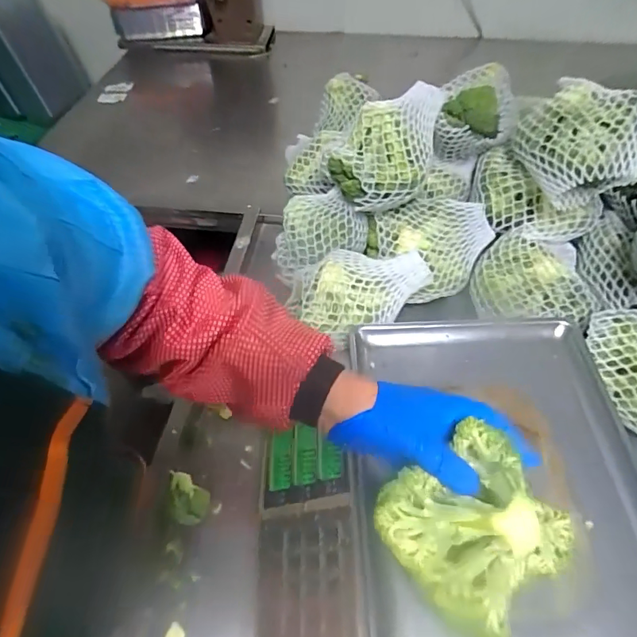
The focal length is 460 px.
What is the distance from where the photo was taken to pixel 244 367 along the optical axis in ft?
1.125

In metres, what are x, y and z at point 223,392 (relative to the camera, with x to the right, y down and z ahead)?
(-0.075, 0.057, 0.364)

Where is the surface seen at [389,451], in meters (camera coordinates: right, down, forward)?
(0.054, 0.100, 0.352)

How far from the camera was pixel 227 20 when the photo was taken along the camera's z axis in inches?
44.89

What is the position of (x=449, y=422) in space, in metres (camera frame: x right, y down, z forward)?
(0.103, 0.081, 0.364)

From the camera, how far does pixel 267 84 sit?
3.639 ft

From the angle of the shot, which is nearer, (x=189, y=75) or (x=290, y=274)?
(x=290, y=274)

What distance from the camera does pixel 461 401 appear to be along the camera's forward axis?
373mm

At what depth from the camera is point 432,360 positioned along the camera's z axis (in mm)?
488

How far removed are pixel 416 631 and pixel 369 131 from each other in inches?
20.12

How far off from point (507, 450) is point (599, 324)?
253 millimetres

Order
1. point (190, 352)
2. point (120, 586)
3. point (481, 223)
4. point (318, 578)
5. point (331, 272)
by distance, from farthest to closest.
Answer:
point (481, 223) > point (331, 272) > point (120, 586) > point (318, 578) > point (190, 352)

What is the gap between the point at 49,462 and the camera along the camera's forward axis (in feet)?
0.780

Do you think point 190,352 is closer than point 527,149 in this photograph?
Yes

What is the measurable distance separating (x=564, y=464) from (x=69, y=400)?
0.405m

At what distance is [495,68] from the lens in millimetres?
626

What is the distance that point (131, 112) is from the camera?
119.4 cm

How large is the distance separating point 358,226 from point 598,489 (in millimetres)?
398

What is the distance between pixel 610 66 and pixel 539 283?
2.764 ft

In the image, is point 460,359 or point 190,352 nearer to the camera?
point 190,352

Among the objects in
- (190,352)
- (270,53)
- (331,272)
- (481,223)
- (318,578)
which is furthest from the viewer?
(270,53)

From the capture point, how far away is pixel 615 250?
563 millimetres

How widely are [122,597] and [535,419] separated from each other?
42.9cm
